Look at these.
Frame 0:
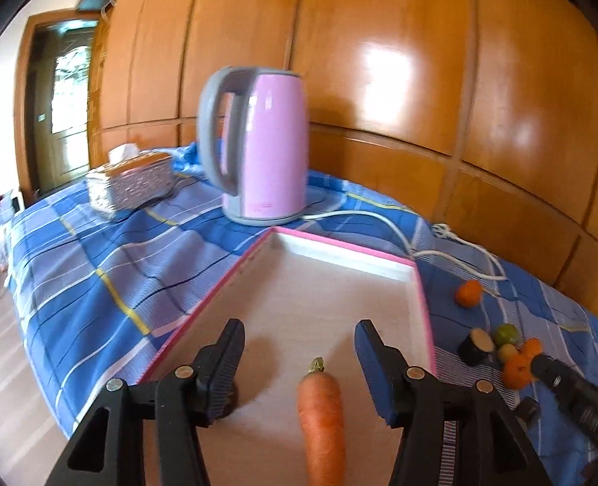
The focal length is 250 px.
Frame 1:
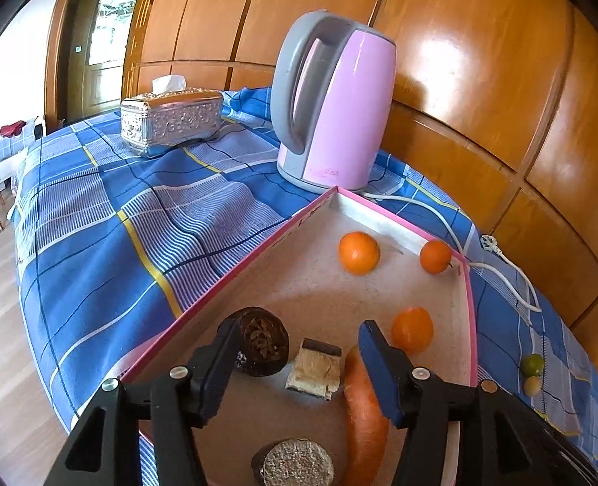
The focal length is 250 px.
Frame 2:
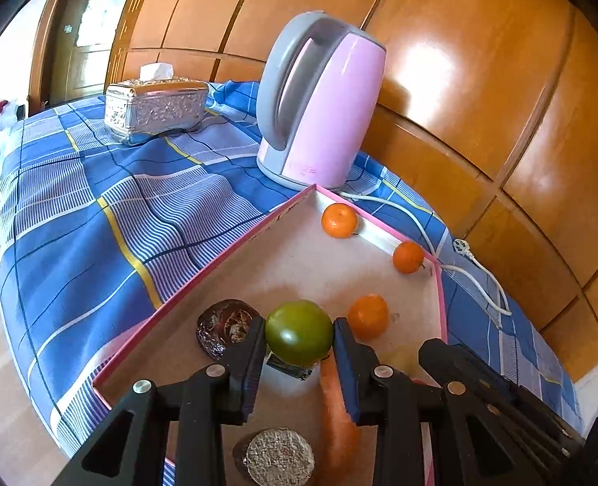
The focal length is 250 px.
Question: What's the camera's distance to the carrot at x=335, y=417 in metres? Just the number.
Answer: 0.112

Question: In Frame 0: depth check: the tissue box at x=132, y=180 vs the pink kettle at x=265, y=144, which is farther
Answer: tissue box

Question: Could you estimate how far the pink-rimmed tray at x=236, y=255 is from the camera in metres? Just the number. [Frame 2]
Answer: 0.181

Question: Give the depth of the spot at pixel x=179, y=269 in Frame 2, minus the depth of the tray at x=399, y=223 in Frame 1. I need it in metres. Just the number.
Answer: -0.112

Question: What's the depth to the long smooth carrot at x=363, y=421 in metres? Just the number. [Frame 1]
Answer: 0.104

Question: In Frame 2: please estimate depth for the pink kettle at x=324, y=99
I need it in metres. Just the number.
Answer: 0.263

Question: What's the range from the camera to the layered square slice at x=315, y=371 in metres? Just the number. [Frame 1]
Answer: 0.117

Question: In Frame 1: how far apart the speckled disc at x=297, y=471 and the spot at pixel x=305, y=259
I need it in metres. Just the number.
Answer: 0.169

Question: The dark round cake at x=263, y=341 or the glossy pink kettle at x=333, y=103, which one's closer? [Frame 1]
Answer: dark round cake

